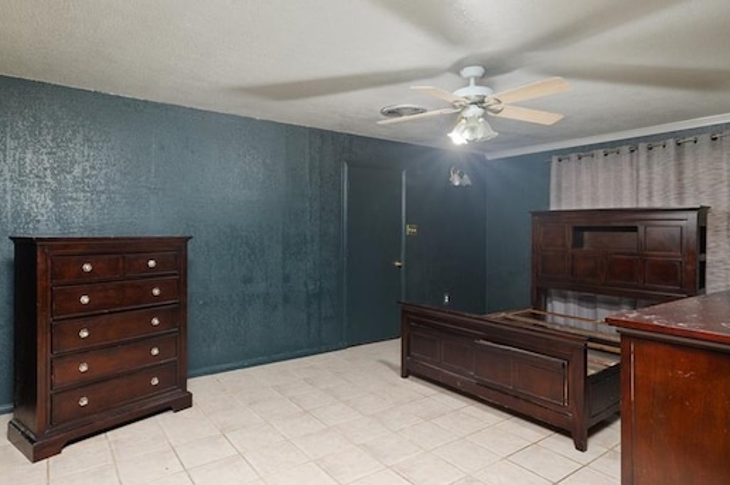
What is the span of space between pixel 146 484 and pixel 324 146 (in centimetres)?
335

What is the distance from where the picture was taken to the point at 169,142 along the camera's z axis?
3.66 m

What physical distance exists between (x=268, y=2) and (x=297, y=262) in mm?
2794

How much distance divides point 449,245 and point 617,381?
9.81 ft

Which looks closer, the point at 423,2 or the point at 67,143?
the point at 423,2

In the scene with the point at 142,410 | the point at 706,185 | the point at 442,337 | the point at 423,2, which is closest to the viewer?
the point at 423,2

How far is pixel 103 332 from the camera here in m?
2.76

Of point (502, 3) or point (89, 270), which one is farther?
point (89, 270)

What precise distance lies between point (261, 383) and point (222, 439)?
0.97 metres

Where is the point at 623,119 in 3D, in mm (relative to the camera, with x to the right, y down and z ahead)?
(2454, -1176, 4259)

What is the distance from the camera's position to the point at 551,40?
242 centimetres

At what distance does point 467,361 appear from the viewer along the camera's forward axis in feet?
10.9

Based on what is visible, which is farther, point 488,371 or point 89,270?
point 488,371

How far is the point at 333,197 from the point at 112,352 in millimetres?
2577

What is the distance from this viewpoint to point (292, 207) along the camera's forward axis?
14.4 ft

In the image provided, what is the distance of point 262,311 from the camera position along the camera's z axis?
13.9 ft

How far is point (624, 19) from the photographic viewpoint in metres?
2.19

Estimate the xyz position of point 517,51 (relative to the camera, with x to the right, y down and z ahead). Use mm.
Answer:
(877, -1108, 2561)

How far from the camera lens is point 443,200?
18.7ft

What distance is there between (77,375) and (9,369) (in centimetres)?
86

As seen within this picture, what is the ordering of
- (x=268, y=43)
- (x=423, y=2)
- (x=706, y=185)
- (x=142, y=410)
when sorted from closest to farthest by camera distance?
(x=423, y=2)
(x=268, y=43)
(x=142, y=410)
(x=706, y=185)

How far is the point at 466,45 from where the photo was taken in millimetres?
2489

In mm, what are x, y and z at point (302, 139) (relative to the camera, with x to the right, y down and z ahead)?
(-646, -1052, 4449)
